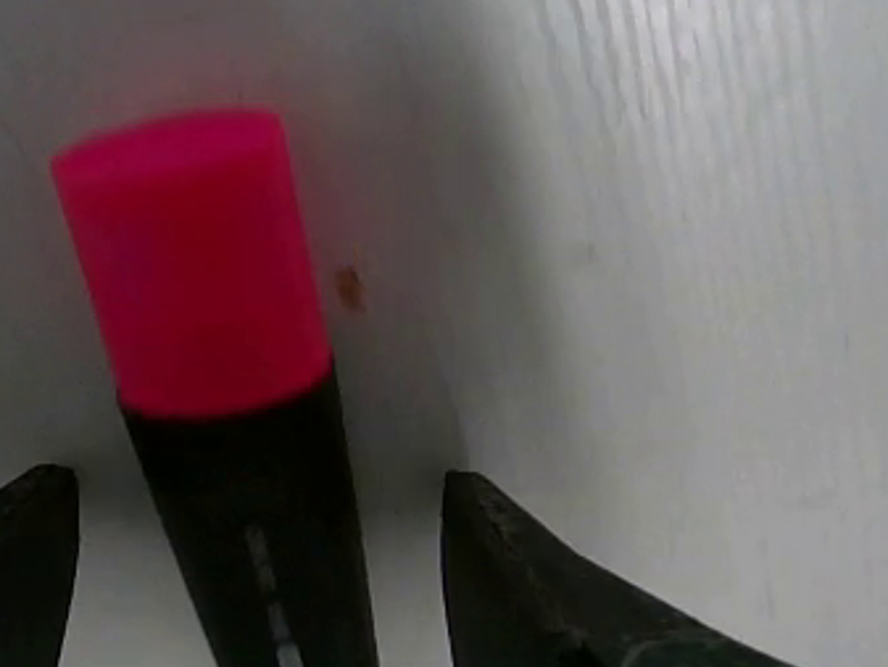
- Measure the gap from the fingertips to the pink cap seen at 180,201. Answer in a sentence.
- The Euclidean distance from the gripper fingertips to the pink cap seen at 180,201 is 5.4 centimeters.
